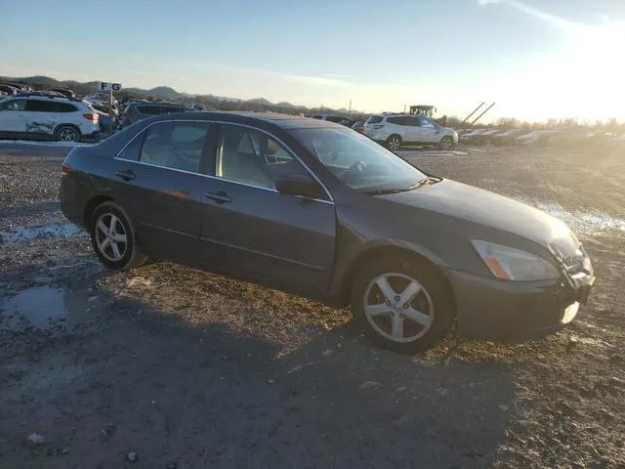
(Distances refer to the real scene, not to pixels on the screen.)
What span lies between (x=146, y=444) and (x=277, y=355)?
1178mm

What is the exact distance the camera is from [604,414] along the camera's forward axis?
3.07 metres

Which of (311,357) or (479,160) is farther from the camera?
(479,160)

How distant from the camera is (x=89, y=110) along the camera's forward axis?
18969 millimetres

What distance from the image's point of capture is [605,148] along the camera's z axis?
34031mm

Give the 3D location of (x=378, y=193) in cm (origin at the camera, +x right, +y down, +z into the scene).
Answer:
(49, -30, 390)

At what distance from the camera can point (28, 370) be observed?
327cm

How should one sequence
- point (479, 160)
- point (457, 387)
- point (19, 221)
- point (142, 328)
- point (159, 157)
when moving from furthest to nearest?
1. point (479, 160)
2. point (19, 221)
3. point (159, 157)
4. point (142, 328)
5. point (457, 387)

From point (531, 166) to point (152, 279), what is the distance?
18260 mm

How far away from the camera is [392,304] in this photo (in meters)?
3.64

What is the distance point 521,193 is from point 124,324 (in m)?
10.2

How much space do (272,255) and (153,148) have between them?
172cm

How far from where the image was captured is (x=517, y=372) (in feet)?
11.6

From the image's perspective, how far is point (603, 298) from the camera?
16.3 ft

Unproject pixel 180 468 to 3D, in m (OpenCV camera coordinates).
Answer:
(-0.63, 1.11, 2.48)

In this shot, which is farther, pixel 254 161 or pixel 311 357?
pixel 254 161

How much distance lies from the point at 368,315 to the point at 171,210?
1957mm

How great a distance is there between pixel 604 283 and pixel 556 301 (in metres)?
2.51

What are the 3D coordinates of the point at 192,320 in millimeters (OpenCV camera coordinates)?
(-938, 678, 4109)

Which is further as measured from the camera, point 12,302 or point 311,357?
point 12,302

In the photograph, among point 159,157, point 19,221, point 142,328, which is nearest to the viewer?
point 142,328

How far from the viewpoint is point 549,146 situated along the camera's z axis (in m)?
38.8

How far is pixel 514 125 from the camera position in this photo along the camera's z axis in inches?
2621
